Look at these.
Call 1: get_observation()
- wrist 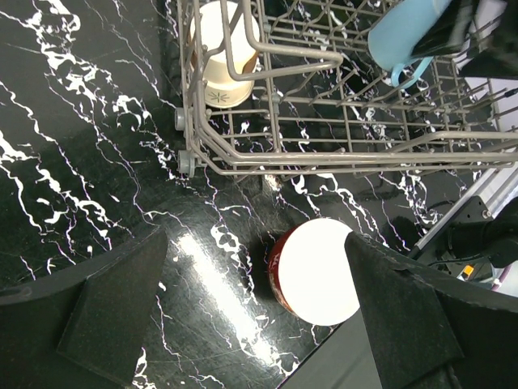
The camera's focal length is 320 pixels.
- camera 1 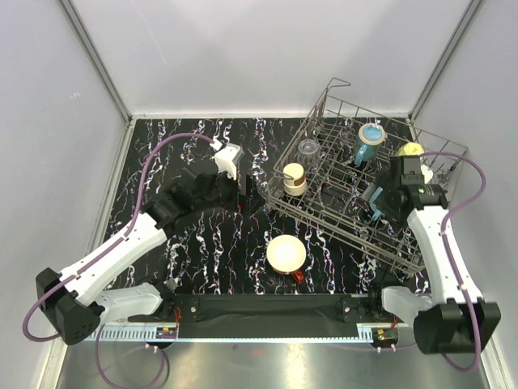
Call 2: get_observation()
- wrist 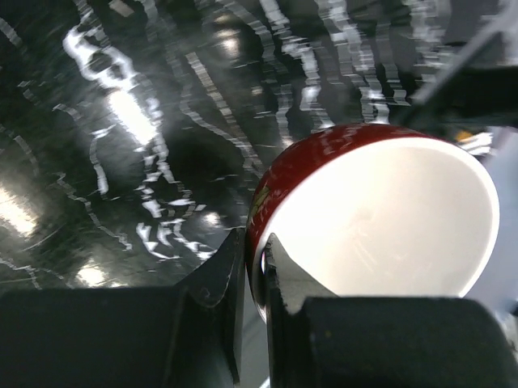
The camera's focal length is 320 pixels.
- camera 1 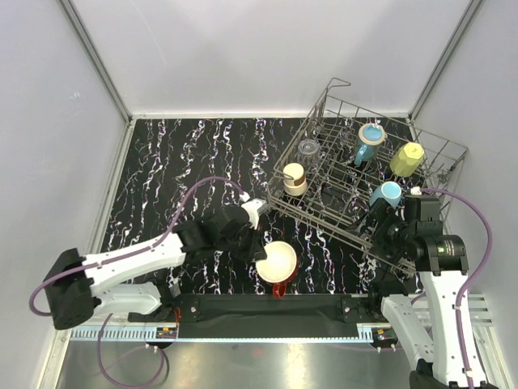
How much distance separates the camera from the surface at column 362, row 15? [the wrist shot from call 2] 28.2 centimetres.
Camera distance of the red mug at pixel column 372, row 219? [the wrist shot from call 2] 17.2 centimetres.
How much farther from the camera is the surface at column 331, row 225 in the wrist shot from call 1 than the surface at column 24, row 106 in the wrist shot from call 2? 16.8 centimetres.
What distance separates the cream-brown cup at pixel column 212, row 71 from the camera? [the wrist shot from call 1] 31.5 centimetres.
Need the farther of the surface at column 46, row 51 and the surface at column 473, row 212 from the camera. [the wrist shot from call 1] The surface at column 473, row 212.
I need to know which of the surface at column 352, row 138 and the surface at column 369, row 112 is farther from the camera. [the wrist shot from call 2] The surface at column 369, row 112.
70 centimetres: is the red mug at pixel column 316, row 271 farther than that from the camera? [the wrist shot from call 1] No.
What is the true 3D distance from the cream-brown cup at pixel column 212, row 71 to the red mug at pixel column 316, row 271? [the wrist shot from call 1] 23.0 centimetres.
